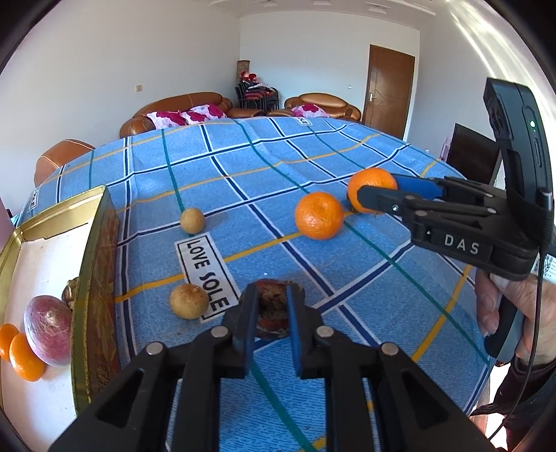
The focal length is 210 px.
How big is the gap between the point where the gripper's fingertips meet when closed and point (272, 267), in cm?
4.7

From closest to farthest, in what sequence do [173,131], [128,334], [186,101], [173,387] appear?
[173,387] → [128,334] → [173,131] → [186,101]

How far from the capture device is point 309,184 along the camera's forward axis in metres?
0.290

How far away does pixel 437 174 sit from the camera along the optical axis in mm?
296

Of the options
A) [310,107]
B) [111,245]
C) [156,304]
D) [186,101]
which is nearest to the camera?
[156,304]

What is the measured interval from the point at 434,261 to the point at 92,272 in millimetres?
319

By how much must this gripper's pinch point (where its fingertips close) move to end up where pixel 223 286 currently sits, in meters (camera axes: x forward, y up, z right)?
(0.030, -0.003, -0.037)

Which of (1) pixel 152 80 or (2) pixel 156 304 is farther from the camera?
(1) pixel 152 80

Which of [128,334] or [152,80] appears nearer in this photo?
[128,334]

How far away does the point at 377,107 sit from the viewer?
311.6 centimetres

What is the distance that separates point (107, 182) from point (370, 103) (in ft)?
14.246

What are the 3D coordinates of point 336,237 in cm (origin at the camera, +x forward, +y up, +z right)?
(20.8, 0.0, 6.6)

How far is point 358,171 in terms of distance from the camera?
1.123ft

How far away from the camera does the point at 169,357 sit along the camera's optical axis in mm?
63

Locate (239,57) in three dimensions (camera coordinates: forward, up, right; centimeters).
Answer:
(321.6, 378.2, -67.0)

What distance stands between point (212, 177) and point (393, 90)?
171.04 inches

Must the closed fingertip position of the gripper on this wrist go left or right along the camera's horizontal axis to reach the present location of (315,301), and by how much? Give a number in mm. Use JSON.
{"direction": "right", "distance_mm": 33}

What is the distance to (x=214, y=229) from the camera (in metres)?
0.213

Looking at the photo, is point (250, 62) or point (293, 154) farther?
point (250, 62)

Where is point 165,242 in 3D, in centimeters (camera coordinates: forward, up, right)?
(19.6, -0.5, -10.8)

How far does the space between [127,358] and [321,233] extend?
0.190m

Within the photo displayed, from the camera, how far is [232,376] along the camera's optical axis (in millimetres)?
63

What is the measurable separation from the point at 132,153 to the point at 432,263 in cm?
47.6

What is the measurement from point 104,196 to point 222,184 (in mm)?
161

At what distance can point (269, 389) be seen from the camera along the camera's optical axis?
0.337ft

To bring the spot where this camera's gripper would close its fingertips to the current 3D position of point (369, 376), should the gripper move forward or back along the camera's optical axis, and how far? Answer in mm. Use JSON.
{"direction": "back", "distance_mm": 68}

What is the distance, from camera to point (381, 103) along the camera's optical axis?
303.9cm
